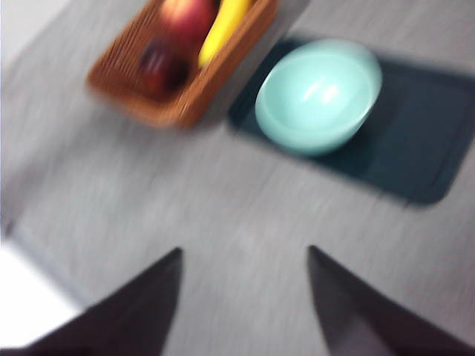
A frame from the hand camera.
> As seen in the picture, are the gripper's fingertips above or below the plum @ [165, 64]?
In the picture, the gripper's fingertips are below the plum @ [165, 64].
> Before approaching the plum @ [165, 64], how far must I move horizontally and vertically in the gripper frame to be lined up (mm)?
Go 103 mm left and 50 mm up.
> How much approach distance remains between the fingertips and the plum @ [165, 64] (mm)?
It's 368 mm.
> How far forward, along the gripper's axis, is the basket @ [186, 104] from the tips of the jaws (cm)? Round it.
Around 30 cm forward.
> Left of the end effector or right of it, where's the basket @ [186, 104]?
Left.
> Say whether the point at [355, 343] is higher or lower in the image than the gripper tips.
In the image, the point at [355, 343] appears lower than the gripper tips.
